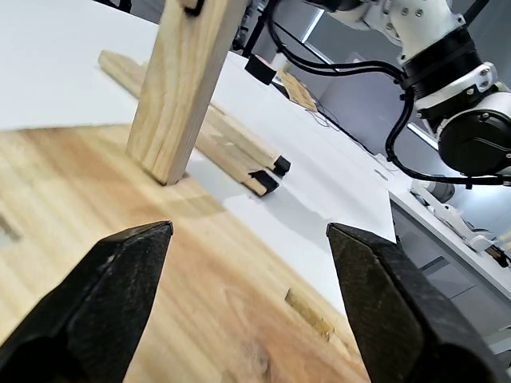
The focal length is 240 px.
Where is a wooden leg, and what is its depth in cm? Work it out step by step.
Location: (192, 44)
Edge pixels: (147, 71), (211, 95)
Span in the image = √((211 - 147)² + (95 - 71)²) = 68 px
Physical span ≈ 4.7 cm
Depth = focal length × physical span / span in the image = 240 × 4.7 / 68 = 16.6 cm
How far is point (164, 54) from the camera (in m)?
0.166
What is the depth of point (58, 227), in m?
0.128
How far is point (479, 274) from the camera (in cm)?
69.1
